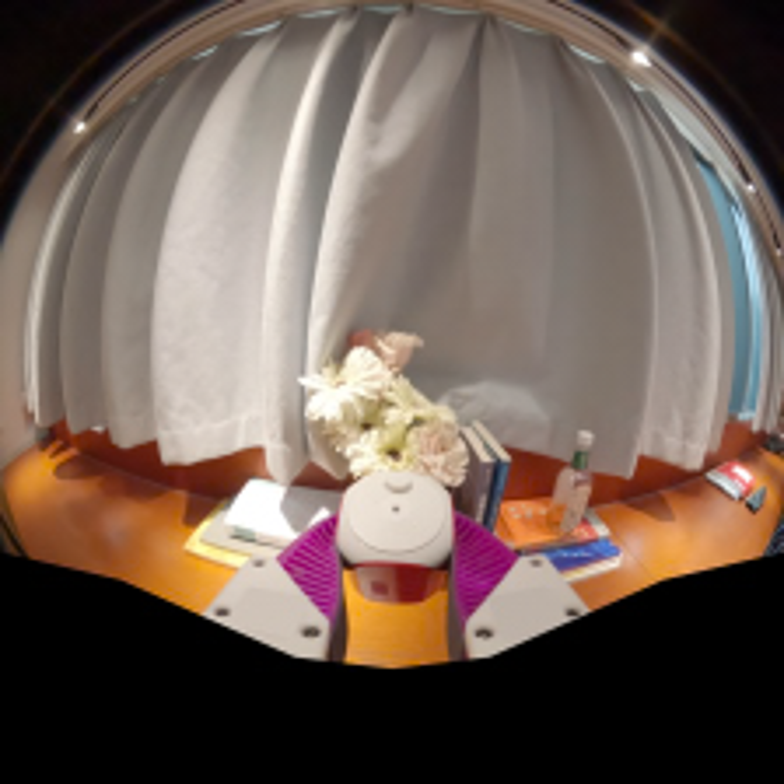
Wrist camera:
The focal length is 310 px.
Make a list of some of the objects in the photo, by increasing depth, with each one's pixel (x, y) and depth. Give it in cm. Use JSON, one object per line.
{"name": "flower bouquet", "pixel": [365, 407], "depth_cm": 38.0}
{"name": "blue book", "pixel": [502, 463], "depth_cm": 39.6}
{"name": "blue book", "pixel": [579, 554], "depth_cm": 43.2}
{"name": "yellow book", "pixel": [229, 558], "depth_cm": 43.3}
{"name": "upright book", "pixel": [470, 498], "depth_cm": 44.2}
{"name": "clear glass bottle", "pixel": [572, 495], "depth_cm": 44.6}
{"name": "white notebook", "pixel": [264, 509], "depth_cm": 51.1}
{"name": "orange book", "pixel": [523, 523], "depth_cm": 52.0}

